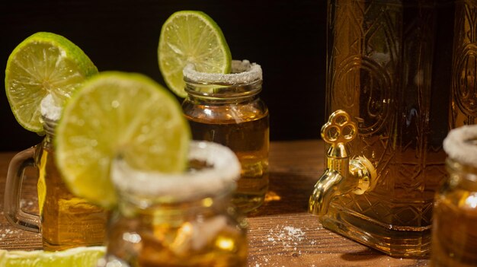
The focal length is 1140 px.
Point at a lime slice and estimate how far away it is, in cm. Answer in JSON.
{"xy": [119, 132], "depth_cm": 45.9}
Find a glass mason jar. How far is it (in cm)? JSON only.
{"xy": [232, 122], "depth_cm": 61.8}
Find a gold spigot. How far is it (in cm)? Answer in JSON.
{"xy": [340, 166], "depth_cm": 56.9}
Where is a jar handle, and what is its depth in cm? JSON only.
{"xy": [16, 190], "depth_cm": 57.2}
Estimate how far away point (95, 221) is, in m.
0.561
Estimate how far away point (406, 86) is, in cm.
55.1
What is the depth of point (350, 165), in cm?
57.6
